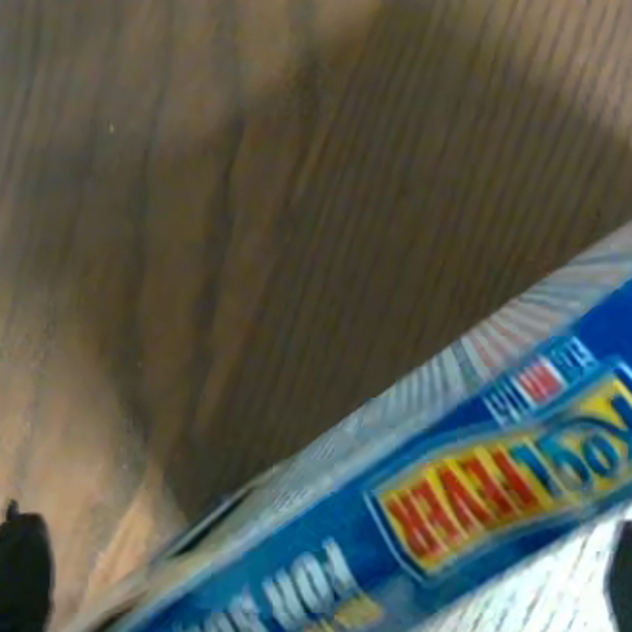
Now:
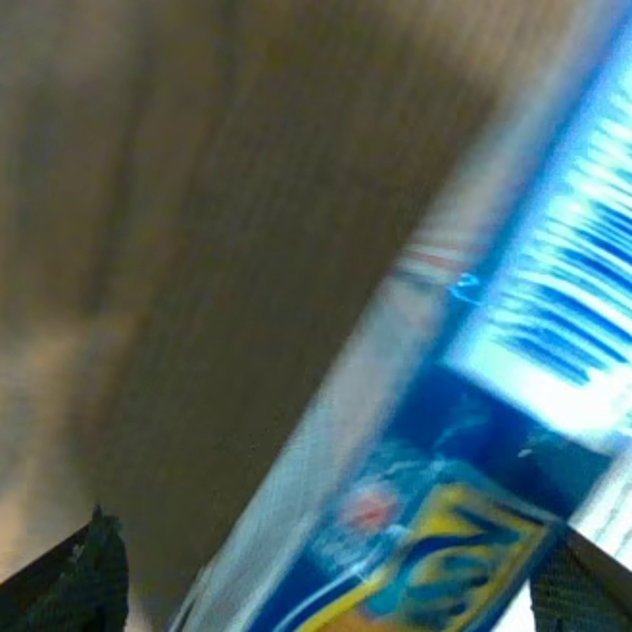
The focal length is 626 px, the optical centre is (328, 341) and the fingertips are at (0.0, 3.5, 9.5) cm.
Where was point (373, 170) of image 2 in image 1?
[451, 179]
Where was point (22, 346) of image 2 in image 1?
[142, 365]
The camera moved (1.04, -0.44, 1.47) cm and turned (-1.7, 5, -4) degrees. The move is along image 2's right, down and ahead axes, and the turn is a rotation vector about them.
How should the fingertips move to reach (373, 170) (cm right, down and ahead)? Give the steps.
Same point in image 1: (451, 179)
Lens distortion: small
Without the rotation = (451, 179) rotated by (1.7, -5, 4) degrees = (407, 169)
Parallax in x = 407 - 373 = 34 px
Pixels from centre = 407 - 328 = 79 px
Depth = (focal length * move right - pixels from centre * move ahead) / parallax = (626 * 1.04 - 79 * 1.47) / 34 = (651.04 - 116.13) / 34 = 534.91 / 34 = 15.7 cm
Right of the camera = (x - centre x) * depth / focal length = (373 - 328) * 15.7 / 626 = 1.1 cm
Down from the camera = (y - centre y) * depth / focal length = (170 - 341) * 15.7 / 626 = -4.3 cm
From the fingertips = (right, down, depth) - fingertips = (1.1, -4.3, 15.7) - (0.0, 3.5, 9.5) = (1.1, -7.8, 6.2) cm
Is that point where the fingertips would close? no
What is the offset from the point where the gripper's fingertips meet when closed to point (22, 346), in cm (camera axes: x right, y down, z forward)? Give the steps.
Same point in image 1: (142, 365)
Lens distortion: small
Without the rotation = (142, 365) rotated by (1.7, -5, 4) degrees = (80, 331)
Parallax in x = 80 - 22 = 58 px
Pixels from centre = 80 - 328 = -248 px
Depth = (focal length * move right - pixels from centre * move ahead) / parallax = (626 * 1.04 - (-248) * 1.47) / 58 = (651.04 - (-364.56)) / 58 = 1015.6 / 58 = 17.5 cm
Right of the camera = (x - centre x) * depth / focal length = (22 - 328) * 17.5 / 626 = -8.6 cm
Down from the camera = (y - centre y) * depth / focal length = (346 - 341) * 17.5 / 626 = 0.1 cm
From the fingertips = (right, down, depth) - fingertips = (-8.6, 0.1, 17.5) - (0.0, 3.5, 9.5) = (-8.6, -3.4, 8.0) cm
Is that point where the fingertips would close? no
